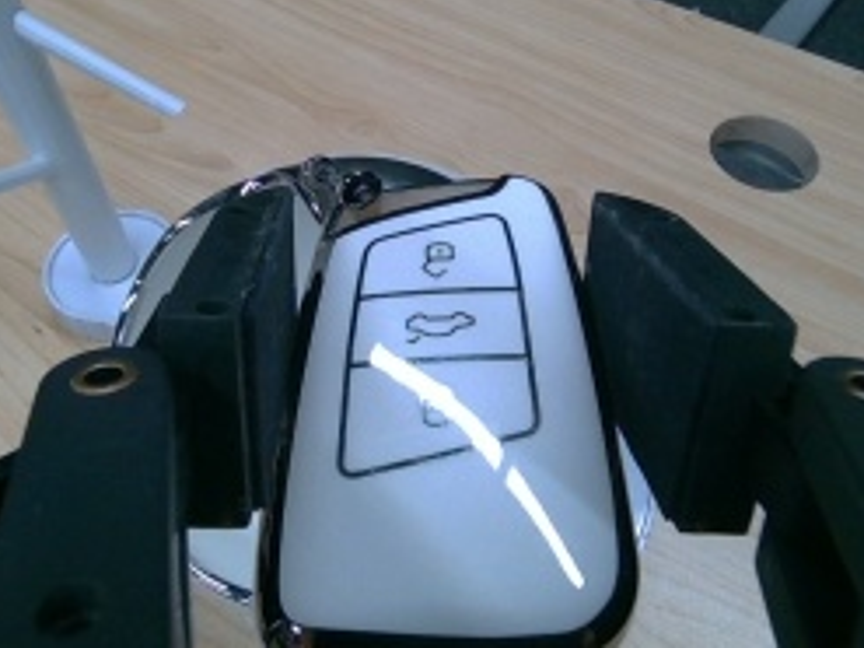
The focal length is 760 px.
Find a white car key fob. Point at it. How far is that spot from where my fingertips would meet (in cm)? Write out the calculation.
Where the fingertips would meet: pixel (440, 271), depth ≈ 11.2 cm
White car key fob: pixel (449, 527), depth ≈ 7.0 cm
Ahead = object depth − fingertip depth = 7.0 − 11.2 = -4.2 cm
Right of the fingertips ≈ -0.2 cm
Down from the fingertips ≈ 2.1 cm
Distance = √(ahead² + right² + down²) = √((-4.2)² + (-0.2)² + 2.1²) = 4.7 cm
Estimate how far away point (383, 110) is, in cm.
38.8
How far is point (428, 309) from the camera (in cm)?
8.5
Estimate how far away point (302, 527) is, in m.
0.07
